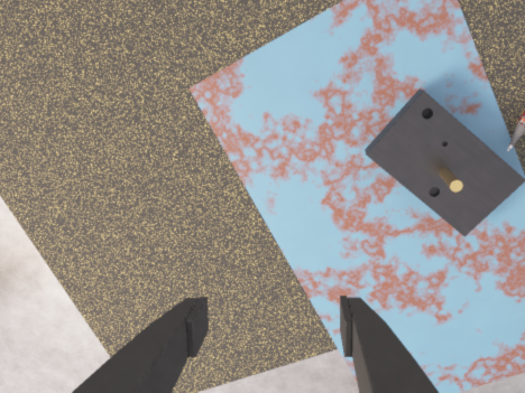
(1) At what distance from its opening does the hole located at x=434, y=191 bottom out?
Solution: about 7 mm
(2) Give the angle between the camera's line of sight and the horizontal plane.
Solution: about 68°
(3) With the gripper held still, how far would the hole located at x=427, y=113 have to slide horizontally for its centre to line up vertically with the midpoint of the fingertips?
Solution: about 97 mm
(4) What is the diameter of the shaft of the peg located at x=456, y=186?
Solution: about 10 mm
